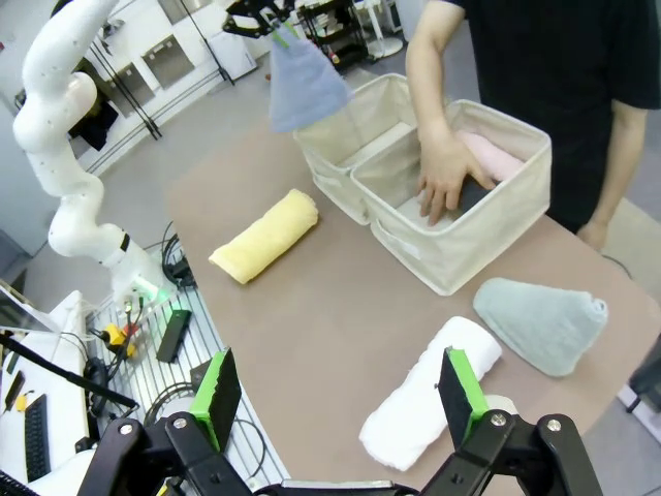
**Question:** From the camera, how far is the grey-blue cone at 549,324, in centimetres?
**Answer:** ~36.0 cm

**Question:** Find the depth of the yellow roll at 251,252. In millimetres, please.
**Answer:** ~700 mm

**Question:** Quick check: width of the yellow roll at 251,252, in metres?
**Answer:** ~0.079 m

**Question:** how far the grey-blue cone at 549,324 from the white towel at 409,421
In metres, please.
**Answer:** ~0.200 m

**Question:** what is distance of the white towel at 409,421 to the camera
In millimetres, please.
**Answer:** ~416 mm

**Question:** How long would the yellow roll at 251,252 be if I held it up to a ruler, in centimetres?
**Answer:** ~21.7 cm

